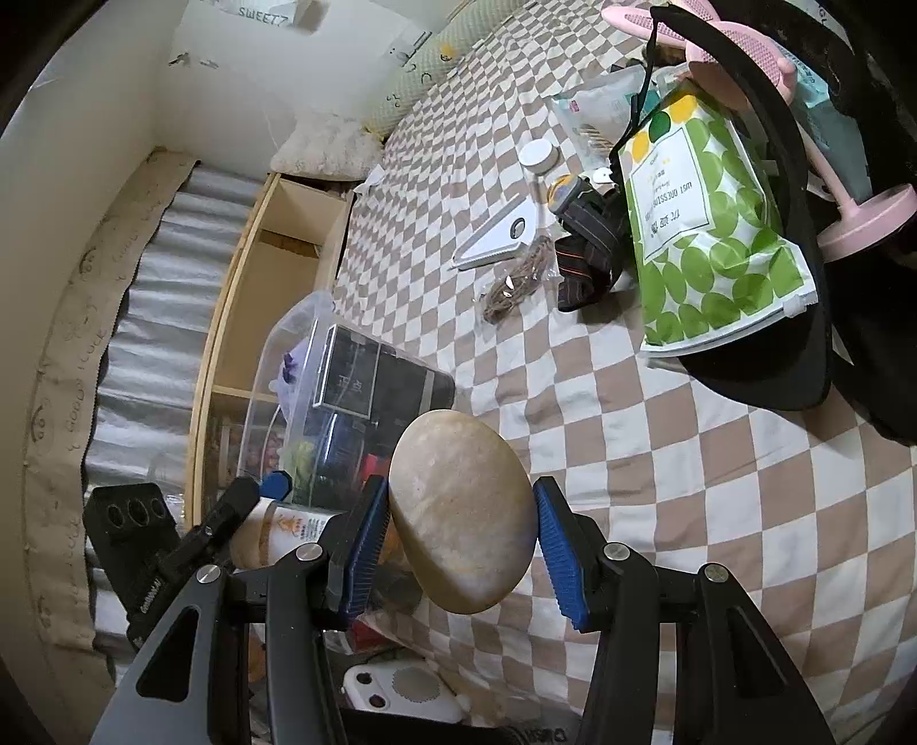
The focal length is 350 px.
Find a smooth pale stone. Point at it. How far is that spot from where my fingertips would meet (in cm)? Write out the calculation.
Where the fingertips would meet: pixel (465, 491), depth ≈ 12.9 cm
Smooth pale stone: pixel (459, 490), depth ≈ 10.3 cm
Ahead = object depth - fingertip depth = 10.3 - 12.9 = -2.6 cm
Right of the fingertips ≈ -0.2 cm
Down from the fingertips ≈ -0.8 cm
Total distance = √(ahead² + right² + down²) = √((-2.6)² + (-0.2)² + (-0.8)²) = 2.7 cm
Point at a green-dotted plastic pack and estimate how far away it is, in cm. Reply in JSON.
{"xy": [717, 270], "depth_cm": 13.3}
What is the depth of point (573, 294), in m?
0.27
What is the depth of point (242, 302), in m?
0.94
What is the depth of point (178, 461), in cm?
74.6
